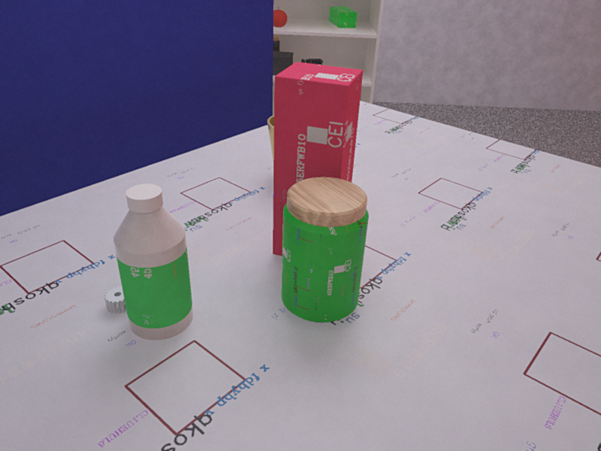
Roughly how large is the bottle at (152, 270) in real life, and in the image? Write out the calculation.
Actual size ≈ 15.1 cm
Edge pixels: (143, 184), (160, 339)
Size in pixels = √((160 − 143)² + (339 − 184)²) = 156 px
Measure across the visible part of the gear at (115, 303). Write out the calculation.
Actual size ≈ 2.4 cm
Edge pixels: (112, 290), (117, 312)
Size in pixels = √((117 − 112)² + (312 − 290)²) = 23 px
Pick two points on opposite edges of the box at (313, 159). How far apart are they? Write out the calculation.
Actual size ≈ 9.1 cm
Edge pixels: (273, 159), (353, 160)
Size in pixels = √((353 − 273)² + (160 − 159)²) = 80 px
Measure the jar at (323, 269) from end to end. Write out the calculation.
Actual size ≈ 14.4 cm
Edge pixels: (322, 322), (327, 178)
Size in pixels = √((327 − 322)² + (322 − 178)²) = 144 px
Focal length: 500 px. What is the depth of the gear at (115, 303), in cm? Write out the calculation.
Depth = focal length × actual size ÷ size in pixels = 500 × 2.4 ÷ 23 = 52.2 cm
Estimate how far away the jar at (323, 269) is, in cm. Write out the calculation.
Depth = focal length × actual size ÷ size in pixels = 500 × 14.4 ÷ 144 = 50.0 cm
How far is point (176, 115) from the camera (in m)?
1.137
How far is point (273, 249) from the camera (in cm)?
60.9
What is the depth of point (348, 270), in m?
0.478
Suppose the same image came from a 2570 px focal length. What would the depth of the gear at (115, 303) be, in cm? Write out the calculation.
Depth = focal length × actual size ÷ size in pixels = 2570 × 2.4 ÷ 23 = 268.2 cm
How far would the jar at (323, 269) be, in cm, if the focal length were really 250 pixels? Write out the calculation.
Depth = focal length × actual size ÷ size in pixels = 250 × 14.4 ÷ 144 = 25.0 cm
